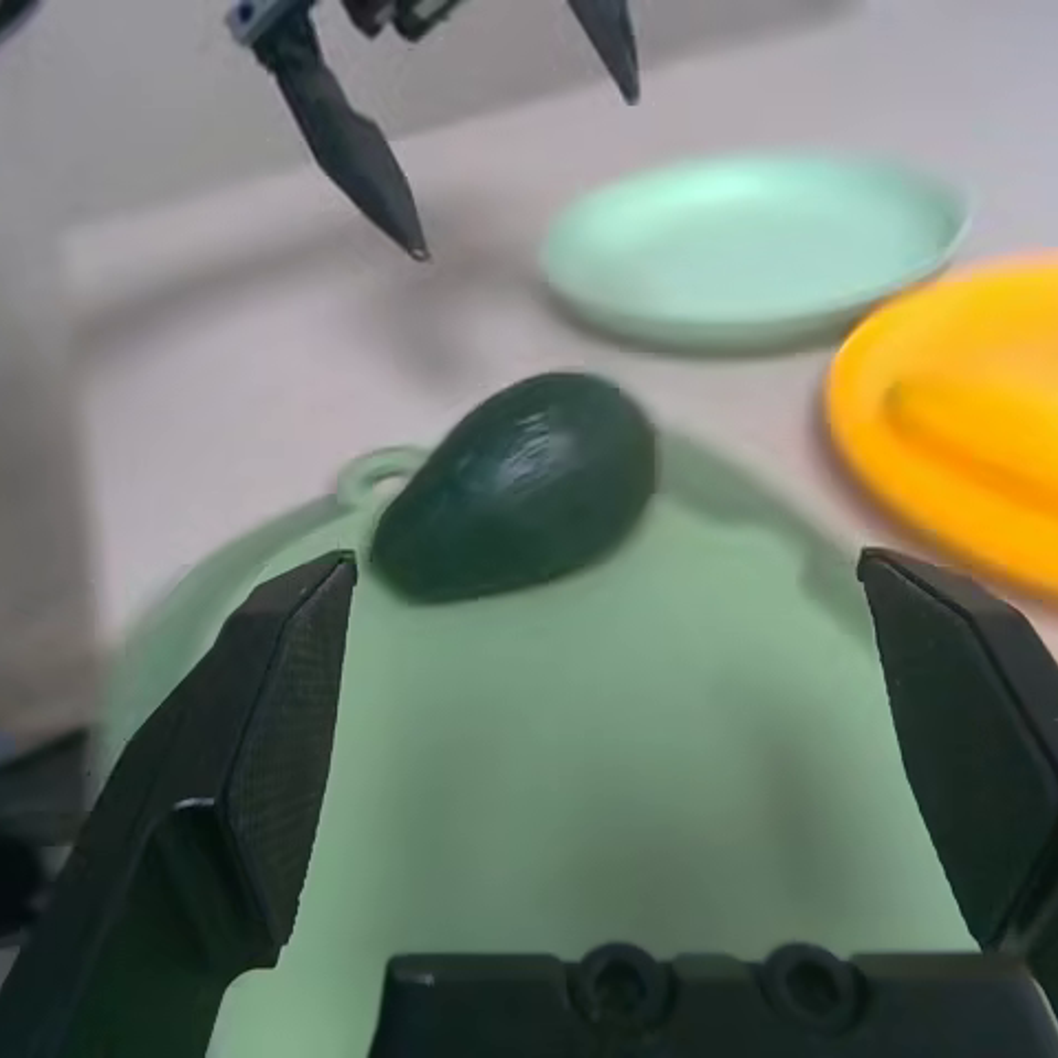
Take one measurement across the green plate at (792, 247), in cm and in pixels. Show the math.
True span ≈ 18.3 cm
Edge pixels: (546, 275), (965, 228)
Span in pixels = √((965 − 546)² + (275 − 228)²) = 422 px
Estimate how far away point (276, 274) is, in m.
0.53
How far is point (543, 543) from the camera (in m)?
0.26
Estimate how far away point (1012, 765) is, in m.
0.08
